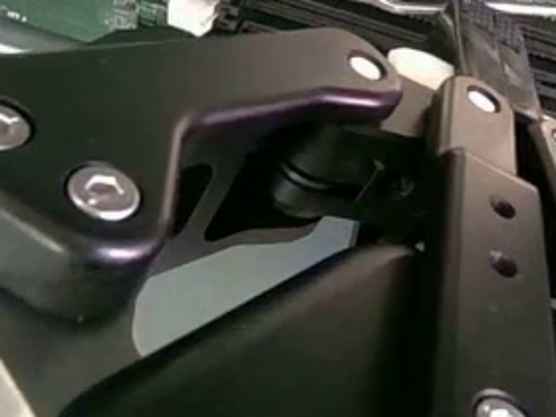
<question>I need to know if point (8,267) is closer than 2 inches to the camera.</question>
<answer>no</answer>
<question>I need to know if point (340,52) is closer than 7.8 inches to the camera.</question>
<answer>yes</answer>
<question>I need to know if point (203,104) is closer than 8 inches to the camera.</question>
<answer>yes</answer>
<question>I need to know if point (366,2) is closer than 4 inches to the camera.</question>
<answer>no</answer>
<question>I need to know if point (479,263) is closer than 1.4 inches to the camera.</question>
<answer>no</answer>
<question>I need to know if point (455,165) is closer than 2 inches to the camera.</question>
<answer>no</answer>
